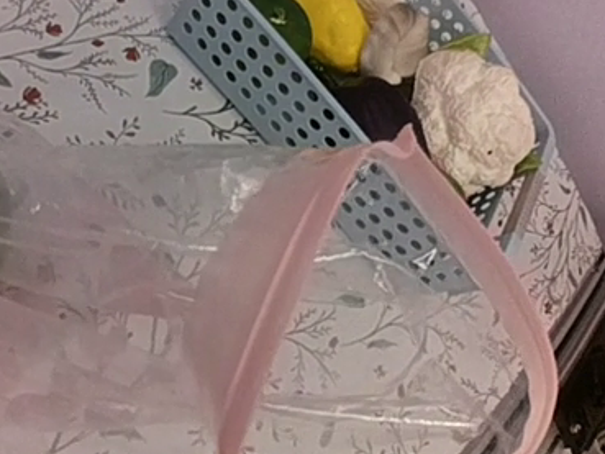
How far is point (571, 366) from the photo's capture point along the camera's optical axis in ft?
1.745

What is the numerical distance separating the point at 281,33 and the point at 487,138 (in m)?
0.166

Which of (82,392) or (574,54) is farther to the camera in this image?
(574,54)

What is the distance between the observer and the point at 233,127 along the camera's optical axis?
38.1cm

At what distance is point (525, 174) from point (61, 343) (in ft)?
1.227

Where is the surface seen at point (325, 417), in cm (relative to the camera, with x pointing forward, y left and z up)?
(35.4, -1.7, -12.5)

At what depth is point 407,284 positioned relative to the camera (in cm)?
41.8

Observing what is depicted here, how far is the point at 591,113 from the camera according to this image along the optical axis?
2.123 feet

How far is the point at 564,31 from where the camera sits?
627 mm

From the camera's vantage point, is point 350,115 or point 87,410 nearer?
point 87,410

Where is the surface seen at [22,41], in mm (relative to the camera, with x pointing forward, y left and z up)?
(308, 175, 117)

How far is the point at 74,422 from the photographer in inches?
10.49

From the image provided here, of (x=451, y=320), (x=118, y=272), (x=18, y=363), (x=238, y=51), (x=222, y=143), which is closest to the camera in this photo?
(x=18, y=363)

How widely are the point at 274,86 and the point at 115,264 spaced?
148 mm

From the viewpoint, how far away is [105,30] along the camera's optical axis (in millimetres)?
344

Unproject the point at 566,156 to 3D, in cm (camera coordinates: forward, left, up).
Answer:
(69.3, -35.6, 8.9)

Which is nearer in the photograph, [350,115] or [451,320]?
[350,115]

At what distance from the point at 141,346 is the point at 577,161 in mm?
617

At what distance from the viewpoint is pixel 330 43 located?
1.305ft

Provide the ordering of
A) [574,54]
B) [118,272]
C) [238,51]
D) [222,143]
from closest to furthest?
[118,272] < [238,51] < [222,143] < [574,54]

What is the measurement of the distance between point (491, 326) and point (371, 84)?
0.237m

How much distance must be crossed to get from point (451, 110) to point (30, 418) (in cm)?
33.7

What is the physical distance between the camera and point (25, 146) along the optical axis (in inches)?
11.52
